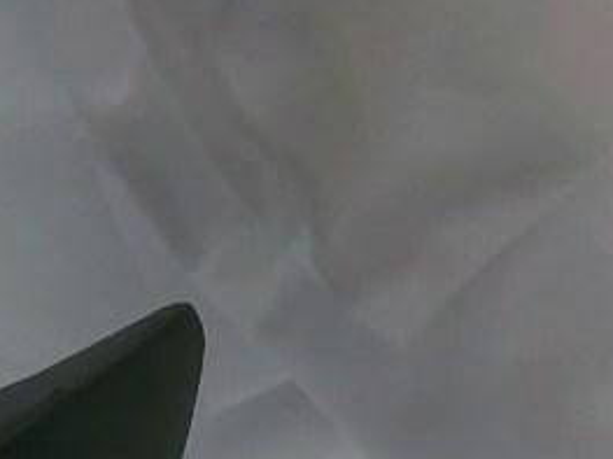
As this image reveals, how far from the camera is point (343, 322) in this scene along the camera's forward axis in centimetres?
20.6

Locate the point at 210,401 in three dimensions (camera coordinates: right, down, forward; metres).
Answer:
(-0.021, 0.040, 0.217)

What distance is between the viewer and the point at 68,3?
19.9cm

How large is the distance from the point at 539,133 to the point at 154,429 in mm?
111

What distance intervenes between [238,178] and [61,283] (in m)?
0.05

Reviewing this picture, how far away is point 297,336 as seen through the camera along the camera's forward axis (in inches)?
8.15

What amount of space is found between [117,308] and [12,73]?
5.5 cm

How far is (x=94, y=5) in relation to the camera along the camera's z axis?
0.20 meters

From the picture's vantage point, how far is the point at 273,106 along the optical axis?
19.8 cm

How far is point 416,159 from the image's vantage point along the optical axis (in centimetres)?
20.0

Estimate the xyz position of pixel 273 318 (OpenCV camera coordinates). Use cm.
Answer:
(-0.7, 2.0, 20.6)

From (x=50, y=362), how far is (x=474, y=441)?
99 millimetres

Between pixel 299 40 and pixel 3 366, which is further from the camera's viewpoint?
pixel 3 366

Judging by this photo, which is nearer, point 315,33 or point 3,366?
point 315,33

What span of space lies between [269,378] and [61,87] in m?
0.08

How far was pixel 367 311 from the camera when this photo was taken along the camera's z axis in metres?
0.21

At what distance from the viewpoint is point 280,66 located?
0.20 metres

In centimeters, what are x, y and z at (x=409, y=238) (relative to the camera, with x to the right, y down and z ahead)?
(2.3, 0.2, 20.2)

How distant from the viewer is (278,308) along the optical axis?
8.09 inches

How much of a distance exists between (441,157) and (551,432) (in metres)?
0.07
